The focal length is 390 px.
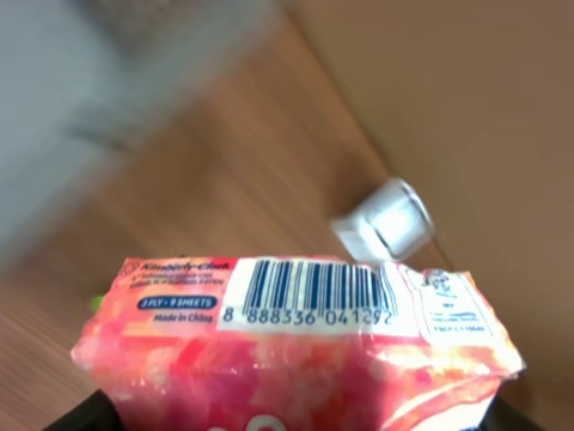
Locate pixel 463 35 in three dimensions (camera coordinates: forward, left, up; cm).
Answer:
(44.2, -20.5, 20.9)

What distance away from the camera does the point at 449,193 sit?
64.8cm

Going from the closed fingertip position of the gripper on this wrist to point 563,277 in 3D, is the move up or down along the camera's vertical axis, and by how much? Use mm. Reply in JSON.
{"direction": "down", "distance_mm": 67}

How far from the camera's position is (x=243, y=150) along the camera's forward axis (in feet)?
1.779

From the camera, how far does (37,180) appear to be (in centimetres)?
41.3

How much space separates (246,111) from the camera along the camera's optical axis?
547 mm

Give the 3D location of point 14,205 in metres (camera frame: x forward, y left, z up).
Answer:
(0.401, 0.278, 0.010)

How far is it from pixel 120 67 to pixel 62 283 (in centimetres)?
25.1

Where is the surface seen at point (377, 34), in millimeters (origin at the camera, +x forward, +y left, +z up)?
(517, -122, 244)

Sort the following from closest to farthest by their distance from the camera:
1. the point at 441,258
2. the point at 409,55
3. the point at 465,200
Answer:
the point at 409,55 → the point at 465,200 → the point at 441,258

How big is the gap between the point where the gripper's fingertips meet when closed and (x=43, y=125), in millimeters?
401

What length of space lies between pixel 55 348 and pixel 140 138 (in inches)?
9.88

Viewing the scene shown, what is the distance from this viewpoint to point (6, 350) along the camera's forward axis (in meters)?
0.396

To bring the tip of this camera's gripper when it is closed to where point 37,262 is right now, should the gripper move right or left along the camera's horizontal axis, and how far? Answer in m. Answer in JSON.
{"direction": "left", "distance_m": 0.263}

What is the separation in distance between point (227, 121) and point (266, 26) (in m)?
0.159

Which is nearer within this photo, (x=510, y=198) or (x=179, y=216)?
(x=179, y=216)

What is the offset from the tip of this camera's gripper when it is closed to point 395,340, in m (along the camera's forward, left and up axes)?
(-0.036, -0.015, 0.015)

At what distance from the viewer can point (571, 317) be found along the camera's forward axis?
67.7cm

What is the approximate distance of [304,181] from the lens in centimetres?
59.6

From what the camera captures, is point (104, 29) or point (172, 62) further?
point (172, 62)

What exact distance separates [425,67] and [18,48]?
459 millimetres

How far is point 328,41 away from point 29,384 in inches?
22.56

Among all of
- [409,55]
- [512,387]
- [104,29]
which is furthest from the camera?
[512,387]

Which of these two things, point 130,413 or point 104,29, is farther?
point 104,29

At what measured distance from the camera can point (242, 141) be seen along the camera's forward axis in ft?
1.776

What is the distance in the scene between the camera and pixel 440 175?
0.630 metres

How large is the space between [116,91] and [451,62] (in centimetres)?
40.7
